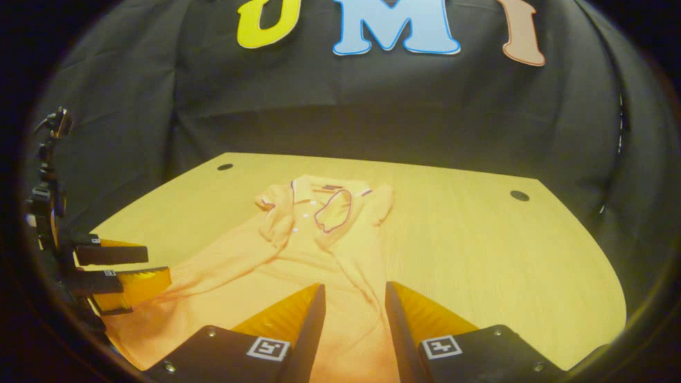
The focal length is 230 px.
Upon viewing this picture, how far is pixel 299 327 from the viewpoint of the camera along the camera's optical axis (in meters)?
0.089

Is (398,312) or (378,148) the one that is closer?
(398,312)

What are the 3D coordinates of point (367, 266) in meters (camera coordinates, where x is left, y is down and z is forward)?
(-0.034, 0.112, 0.274)

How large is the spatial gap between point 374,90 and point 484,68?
33.8 centimetres

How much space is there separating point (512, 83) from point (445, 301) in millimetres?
647

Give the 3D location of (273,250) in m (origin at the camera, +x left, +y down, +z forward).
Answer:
(0.102, 0.101, 0.310)

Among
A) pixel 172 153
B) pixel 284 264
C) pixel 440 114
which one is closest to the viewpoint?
pixel 284 264

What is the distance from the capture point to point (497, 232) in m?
0.325

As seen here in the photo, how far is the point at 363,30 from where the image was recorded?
0.478 metres

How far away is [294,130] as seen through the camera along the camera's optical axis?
2.376 feet

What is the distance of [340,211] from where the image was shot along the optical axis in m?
0.396

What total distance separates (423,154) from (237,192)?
54.4 centimetres

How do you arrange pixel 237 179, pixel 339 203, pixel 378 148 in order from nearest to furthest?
pixel 339 203
pixel 237 179
pixel 378 148

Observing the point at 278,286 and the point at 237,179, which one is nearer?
the point at 278,286

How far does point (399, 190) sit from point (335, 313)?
35.7 centimetres

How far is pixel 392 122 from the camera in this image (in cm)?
60.6

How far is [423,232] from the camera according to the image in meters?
0.351

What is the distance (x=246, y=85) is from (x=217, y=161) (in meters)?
0.348

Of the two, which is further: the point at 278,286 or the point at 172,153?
the point at 172,153

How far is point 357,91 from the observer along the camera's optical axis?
58.9 centimetres

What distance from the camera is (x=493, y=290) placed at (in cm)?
21.8

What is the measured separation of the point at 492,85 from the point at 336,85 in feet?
1.538

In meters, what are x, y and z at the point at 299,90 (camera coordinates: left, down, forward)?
(0.140, -0.373, 0.644)
